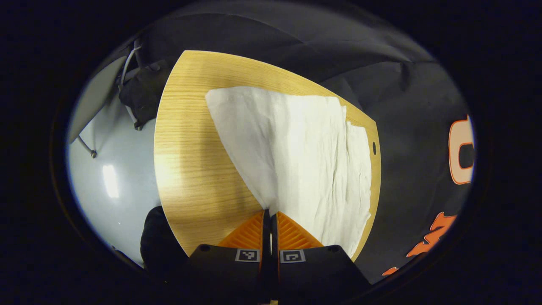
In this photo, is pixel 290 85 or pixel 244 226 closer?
pixel 244 226

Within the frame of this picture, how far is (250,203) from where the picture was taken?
14.2 centimetres

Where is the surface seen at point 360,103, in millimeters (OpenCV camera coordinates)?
(448, -296, 524)

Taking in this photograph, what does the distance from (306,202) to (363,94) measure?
25.24 inches

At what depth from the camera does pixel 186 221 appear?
10.1 cm

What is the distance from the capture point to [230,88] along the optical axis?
5.37 inches

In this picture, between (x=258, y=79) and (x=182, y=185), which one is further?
(x=258, y=79)

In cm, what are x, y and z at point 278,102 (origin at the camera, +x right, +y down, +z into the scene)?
(1.0, -8.1, 17.0)

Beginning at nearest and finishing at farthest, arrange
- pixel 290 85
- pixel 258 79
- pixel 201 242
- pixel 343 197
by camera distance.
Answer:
pixel 201 242 < pixel 258 79 < pixel 290 85 < pixel 343 197

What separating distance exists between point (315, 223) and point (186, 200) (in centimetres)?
19.5

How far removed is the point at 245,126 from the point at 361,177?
34.2 centimetres

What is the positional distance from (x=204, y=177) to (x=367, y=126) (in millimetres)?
554

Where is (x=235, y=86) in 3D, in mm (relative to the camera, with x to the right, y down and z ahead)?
(-44, -97, 145)

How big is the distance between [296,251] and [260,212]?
80mm

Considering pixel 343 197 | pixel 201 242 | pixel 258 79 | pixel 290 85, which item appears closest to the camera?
pixel 201 242

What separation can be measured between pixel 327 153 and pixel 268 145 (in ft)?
0.38

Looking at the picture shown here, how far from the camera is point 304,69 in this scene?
48.3 centimetres

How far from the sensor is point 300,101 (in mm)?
193

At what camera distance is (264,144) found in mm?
153

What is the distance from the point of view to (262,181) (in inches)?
5.89

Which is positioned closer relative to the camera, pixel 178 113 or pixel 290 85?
pixel 178 113

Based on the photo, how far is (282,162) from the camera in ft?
0.54

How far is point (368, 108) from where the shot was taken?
0.52 metres
